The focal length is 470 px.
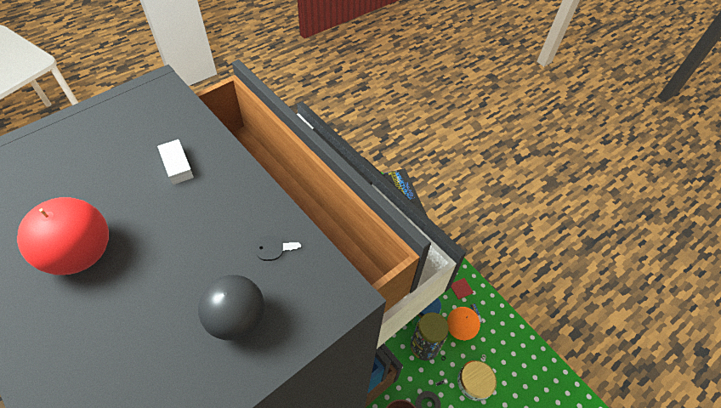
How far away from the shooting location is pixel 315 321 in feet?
1.45

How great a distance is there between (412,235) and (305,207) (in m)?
0.21

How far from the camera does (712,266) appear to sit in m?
2.04

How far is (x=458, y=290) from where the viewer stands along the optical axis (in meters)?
1.24

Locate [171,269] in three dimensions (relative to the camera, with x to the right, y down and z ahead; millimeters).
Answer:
(-187, 65, 466)

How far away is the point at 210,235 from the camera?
489 millimetres

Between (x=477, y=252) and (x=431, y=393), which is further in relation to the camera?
(x=477, y=252)

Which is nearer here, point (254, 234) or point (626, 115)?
point (254, 234)

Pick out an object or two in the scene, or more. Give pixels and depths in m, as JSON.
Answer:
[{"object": "jar", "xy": [429, 336], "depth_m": 1.024}, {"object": "block", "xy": [175, 161], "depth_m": 0.524}, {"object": "can", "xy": [477, 380], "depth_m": 1.076}, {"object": "tile", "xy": [462, 288], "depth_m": 1.239}]

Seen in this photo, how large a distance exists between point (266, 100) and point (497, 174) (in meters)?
1.82

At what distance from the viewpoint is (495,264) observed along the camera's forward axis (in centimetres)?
200.1

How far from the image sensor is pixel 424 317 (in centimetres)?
104.8

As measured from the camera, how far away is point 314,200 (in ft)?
2.25

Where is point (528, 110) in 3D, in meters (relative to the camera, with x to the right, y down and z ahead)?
(0.910, -0.505, 2.549)

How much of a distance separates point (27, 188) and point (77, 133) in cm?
8.7

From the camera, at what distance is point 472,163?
91.34 inches

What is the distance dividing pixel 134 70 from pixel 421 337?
234.3 cm

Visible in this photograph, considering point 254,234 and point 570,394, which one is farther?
point 570,394
